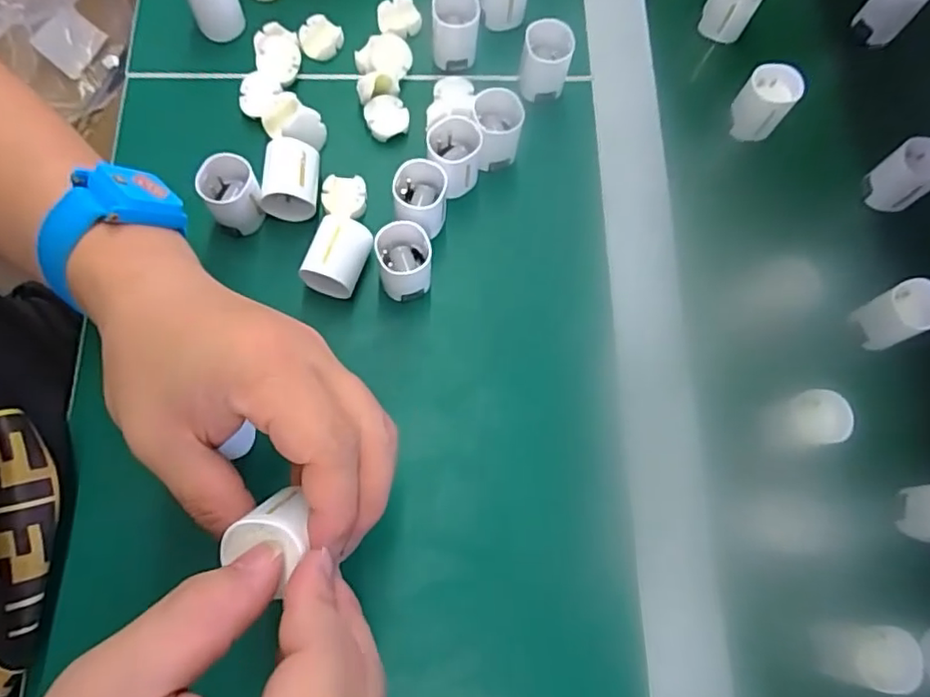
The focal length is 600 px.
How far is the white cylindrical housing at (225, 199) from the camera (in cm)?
33.4
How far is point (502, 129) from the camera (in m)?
0.34
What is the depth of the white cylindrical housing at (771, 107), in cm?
37.1
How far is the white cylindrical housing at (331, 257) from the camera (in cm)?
33.0
